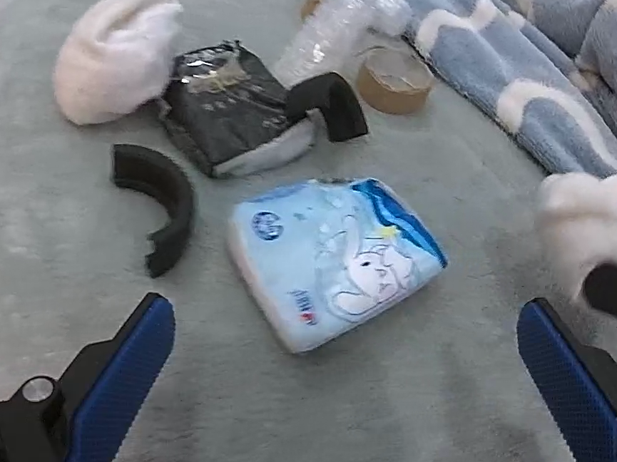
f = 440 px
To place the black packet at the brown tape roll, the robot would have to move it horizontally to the right in the image.
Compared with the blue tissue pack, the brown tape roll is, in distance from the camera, farther.
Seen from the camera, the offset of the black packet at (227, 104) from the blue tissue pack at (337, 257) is 50 millimeters to the left, 59 millimeters up and 47 millimeters forward.
